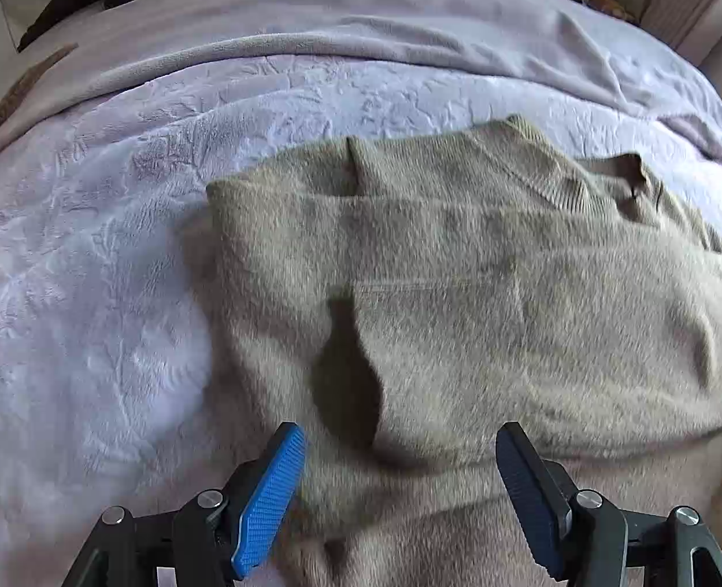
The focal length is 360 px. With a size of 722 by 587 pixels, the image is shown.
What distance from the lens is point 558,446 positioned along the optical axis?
130 millimetres

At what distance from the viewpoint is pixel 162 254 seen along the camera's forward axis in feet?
0.561

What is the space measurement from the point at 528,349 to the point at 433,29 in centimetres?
33.5

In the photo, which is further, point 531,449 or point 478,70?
point 478,70

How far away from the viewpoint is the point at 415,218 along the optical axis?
162 millimetres

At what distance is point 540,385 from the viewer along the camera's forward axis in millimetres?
143

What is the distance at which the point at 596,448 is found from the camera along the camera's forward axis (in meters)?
0.128

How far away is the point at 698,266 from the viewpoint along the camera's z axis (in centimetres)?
17.1

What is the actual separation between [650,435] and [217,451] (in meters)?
0.213

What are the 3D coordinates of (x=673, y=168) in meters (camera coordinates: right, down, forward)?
(0.319, -0.148, 0.252)

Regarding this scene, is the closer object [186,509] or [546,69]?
[186,509]

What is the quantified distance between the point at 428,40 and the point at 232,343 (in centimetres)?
33.2

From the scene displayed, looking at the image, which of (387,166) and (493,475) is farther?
(387,166)

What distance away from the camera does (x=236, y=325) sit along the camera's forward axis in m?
0.143

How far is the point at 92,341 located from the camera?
6.11 inches

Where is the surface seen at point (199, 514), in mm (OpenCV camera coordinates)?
(-39, 48, 64)

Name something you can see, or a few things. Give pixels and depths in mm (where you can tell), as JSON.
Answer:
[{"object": "beige knit sweater", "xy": [454, 299], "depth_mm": 154}, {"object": "rumpled lavender blanket", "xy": [396, 16]}, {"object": "lavender bedspread", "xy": [78, 287]}]

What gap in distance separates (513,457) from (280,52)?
13.89 inches
